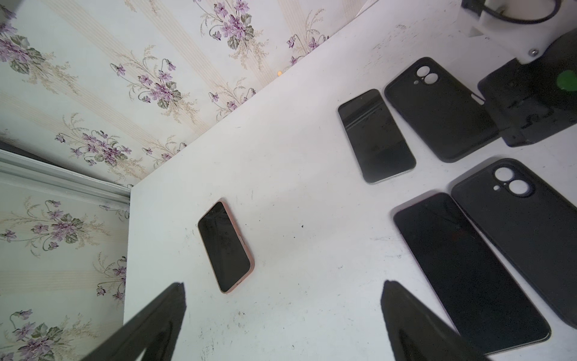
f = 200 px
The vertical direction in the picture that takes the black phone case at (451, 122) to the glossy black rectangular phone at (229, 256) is down.
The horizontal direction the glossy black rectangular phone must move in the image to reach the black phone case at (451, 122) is right.
